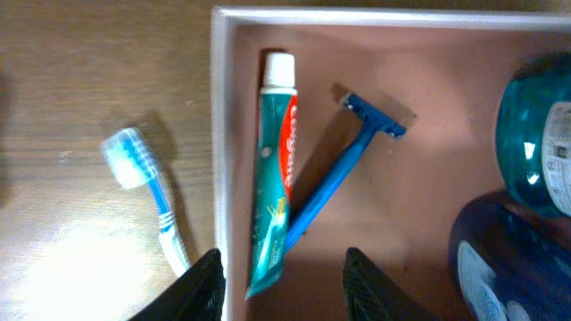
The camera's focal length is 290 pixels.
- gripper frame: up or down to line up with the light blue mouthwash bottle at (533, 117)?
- Move the gripper up.
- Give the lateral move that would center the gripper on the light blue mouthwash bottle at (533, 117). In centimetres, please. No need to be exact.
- I'd say 13 centimetres to the right.
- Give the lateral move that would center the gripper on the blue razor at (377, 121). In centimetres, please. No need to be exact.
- I'd say 6 centimetres to the right.
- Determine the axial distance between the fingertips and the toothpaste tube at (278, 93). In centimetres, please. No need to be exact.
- The toothpaste tube at (278, 93): 10 centimetres.
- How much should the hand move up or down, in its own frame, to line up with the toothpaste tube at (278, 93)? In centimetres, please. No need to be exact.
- Go 3 centimetres up.
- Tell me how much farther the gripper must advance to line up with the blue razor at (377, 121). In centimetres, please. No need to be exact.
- 10 centimetres along the approach axis.
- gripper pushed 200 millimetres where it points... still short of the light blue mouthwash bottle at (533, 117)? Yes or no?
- No.
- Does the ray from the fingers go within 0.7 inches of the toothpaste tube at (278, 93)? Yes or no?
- No.
